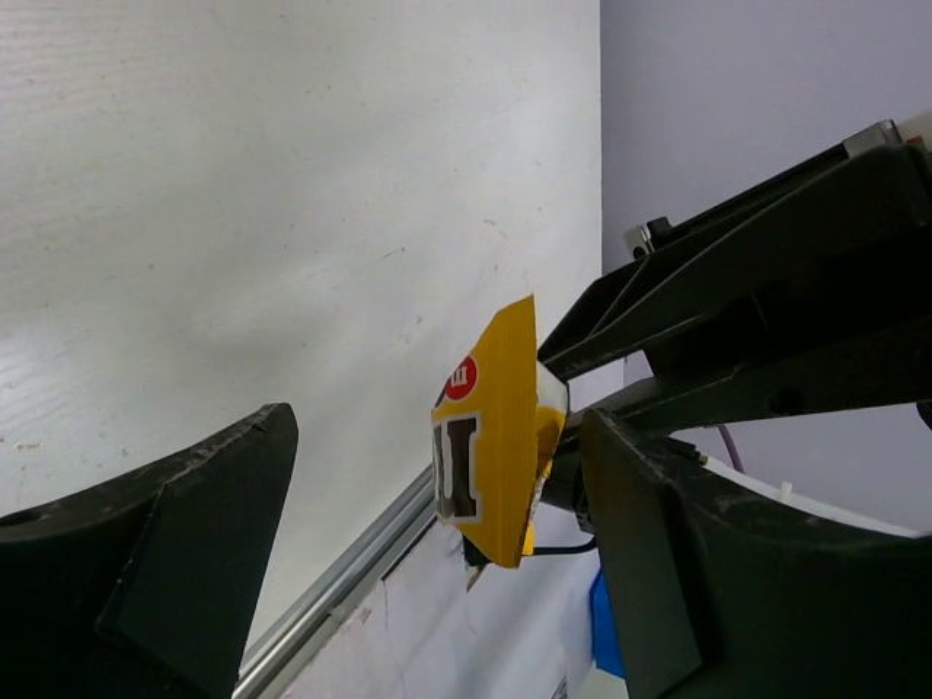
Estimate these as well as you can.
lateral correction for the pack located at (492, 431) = right
